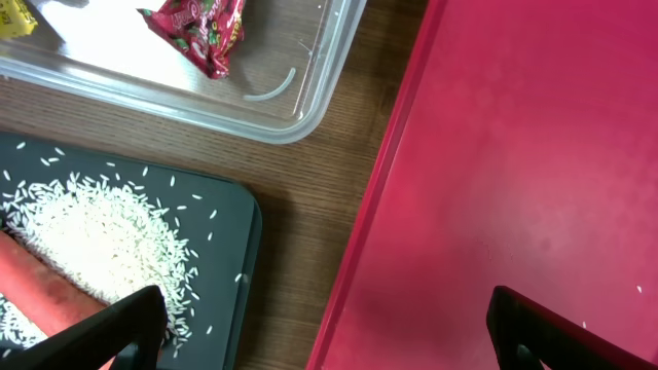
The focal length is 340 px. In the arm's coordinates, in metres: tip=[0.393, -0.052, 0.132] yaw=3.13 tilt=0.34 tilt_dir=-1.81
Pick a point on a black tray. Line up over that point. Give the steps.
Black tray: at (227, 253)
Going straight down, the gripper lands at: (312, 207)
Offset right in the image ≈ -0.060 m
Offset up in the image ≈ -0.033 m
Image right, in the arm's axes = (cos(yaw), sin(yaw)) = (cos(3.13), sin(3.13)) = (-1.000, 0.012)
Image up, in the arm's axes = (-sin(yaw), cos(yaw)) = (-0.012, -1.000)
Move = offset right × image right + offset up × image up = -0.060 × (-1.000, 0.012) + (-0.033) × (-0.012, -1.000) = (0.060, 0.032) m
Goal = tip + move = (0.393, -0.052) + (0.060, 0.032) = (0.453, -0.020) m
Length of the move = √(0.060² + 0.032²) = 0.068 m
Already lined up (within 0.02 m)? 0.068 ≥ 0.02, so no
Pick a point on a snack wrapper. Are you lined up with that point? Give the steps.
Snack wrapper: at (188, 24)
Going straight down, the gripper lands at: (312, 207)
Offset right in the image ≈ -0.069 m
Offset up in the image ≈ 0.109 m
Image right, in the arm's axes = (cos(yaw), sin(yaw)) = (cos(3.13), sin(3.13)) = (-1.000, 0.012)
Image up, in the arm's axes = (-sin(yaw), cos(yaw)) = (-0.012, -1.000)
Move = offset right × image right + offset up × image up = -0.069 × (-1.000, 0.012) + 0.109 × (-0.012, -1.000) = (0.068, -0.110) m
Goal = tip + move = (0.393, -0.052) + (0.068, -0.110) = (0.461, -0.162) m
Length of the move = √(0.068² + (-0.110)²) = 0.129 m
Lined up (within 0.02 m)? 0.129 ≥ 0.02, so no
